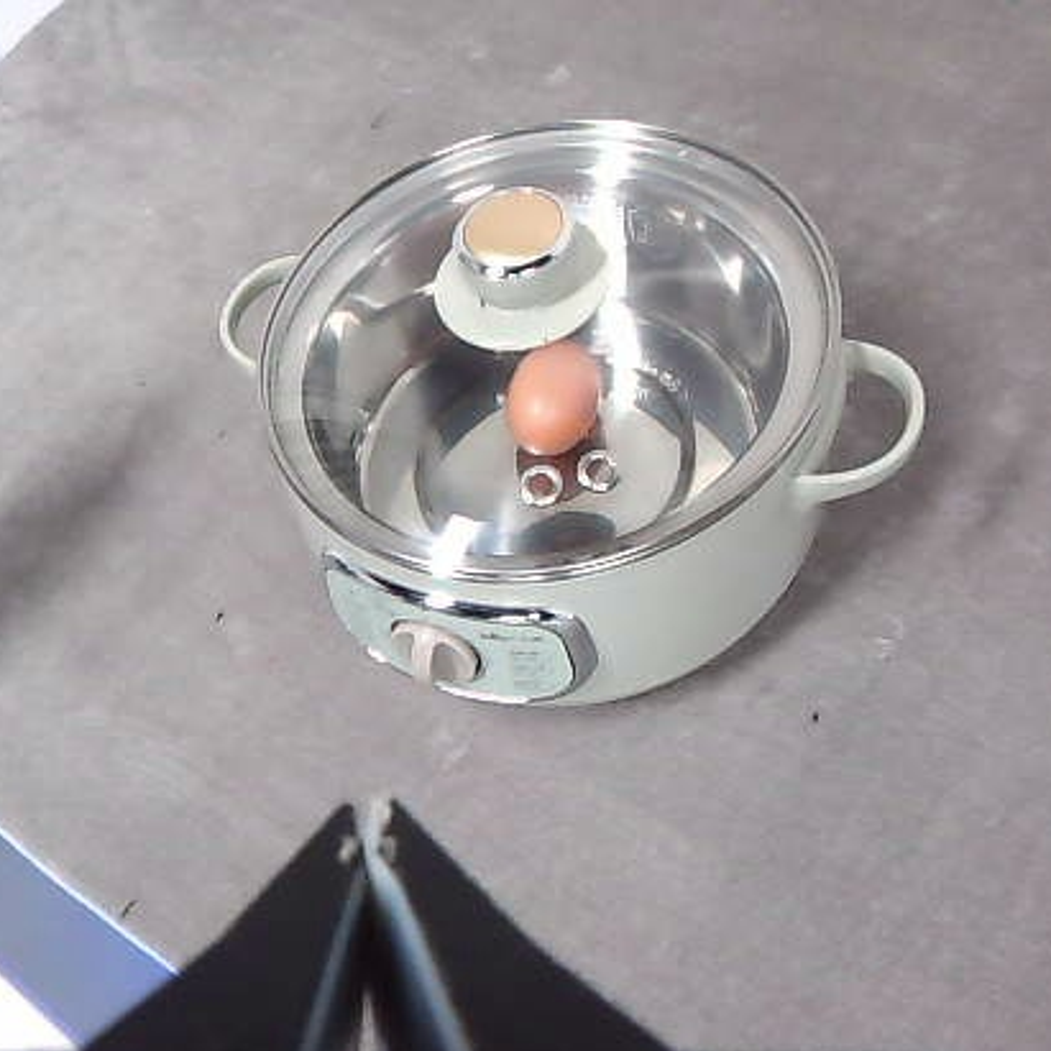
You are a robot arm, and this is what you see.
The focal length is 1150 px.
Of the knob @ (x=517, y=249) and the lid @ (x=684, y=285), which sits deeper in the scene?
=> lid
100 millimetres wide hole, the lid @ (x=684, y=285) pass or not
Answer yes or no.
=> No.
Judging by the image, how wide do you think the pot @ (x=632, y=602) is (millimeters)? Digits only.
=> 245
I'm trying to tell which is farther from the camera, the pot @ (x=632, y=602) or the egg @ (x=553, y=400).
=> egg
